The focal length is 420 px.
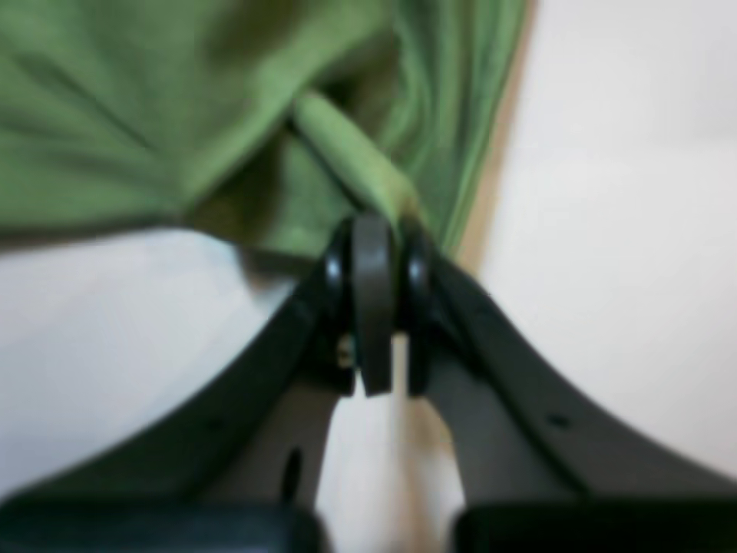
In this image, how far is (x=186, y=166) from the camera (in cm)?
12.6

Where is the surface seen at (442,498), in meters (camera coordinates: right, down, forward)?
(0.027, 0.080, 0.149)

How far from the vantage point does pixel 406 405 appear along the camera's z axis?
5.80 inches

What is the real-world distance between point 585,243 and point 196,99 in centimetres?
13.6

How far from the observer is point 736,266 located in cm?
15.1

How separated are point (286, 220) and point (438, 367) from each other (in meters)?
0.070

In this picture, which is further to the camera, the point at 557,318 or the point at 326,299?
the point at 557,318

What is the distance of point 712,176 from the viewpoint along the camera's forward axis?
5.84 inches

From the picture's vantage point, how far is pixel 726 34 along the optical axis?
144 millimetres

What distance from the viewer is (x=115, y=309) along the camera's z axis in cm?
14.2

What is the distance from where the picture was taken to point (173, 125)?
0.125 meters

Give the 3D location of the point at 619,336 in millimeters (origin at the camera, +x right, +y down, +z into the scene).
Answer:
(93, 22, 151)

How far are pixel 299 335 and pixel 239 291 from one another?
2.79 inches

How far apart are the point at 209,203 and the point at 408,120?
66 mm

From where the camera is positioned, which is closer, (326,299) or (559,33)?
(326,299)

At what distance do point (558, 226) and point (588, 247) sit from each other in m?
0.014

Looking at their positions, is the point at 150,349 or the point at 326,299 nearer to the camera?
the point at 326,299

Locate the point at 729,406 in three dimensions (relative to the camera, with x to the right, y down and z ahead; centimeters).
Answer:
(14.1, 5.1, 15.5)

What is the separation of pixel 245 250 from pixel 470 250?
0.076 metres

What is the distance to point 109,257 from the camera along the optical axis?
0.141 m

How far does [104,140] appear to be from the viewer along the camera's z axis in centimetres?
12.8
